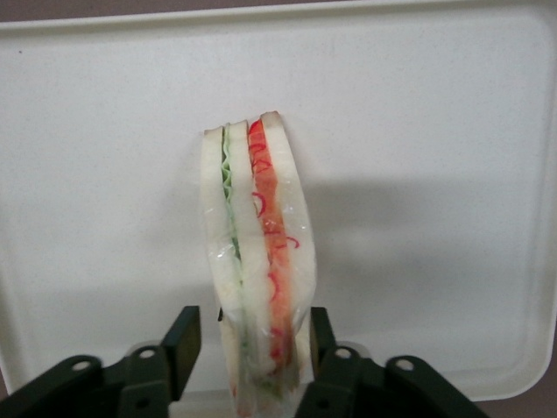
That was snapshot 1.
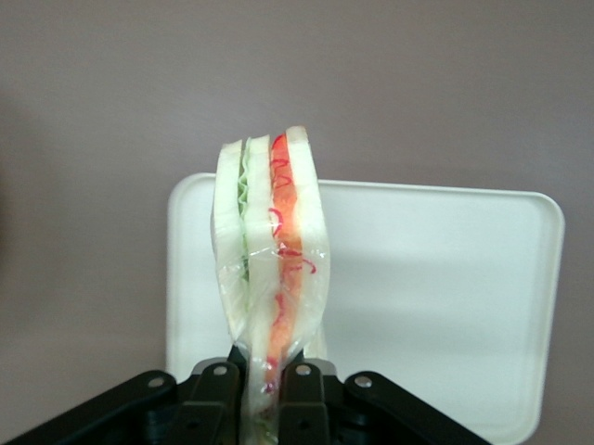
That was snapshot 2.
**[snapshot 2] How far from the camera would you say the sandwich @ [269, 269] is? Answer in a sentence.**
It's roughly 5.6 in from the lens.

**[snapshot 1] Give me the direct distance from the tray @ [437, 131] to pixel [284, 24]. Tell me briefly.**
About 4.4 in, straight-line.

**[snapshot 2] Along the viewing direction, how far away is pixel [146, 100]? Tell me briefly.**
Approximately 12.9 in.

